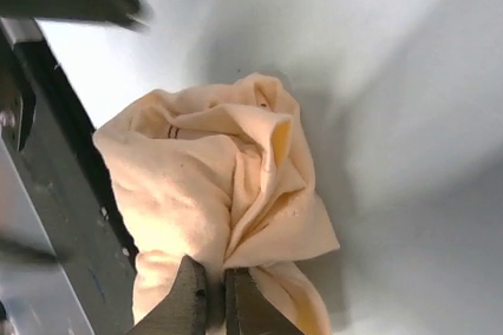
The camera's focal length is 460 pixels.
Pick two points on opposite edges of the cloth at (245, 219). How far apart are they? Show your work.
Real size ≈ 6.4 cm
Opposite edges: (136, 244), (322, 202)
Size in the image = √((322 - 136)² + (244 - 202)²) = 191 px
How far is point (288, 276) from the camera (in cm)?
14.1
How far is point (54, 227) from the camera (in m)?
0.368
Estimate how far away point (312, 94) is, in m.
0.141
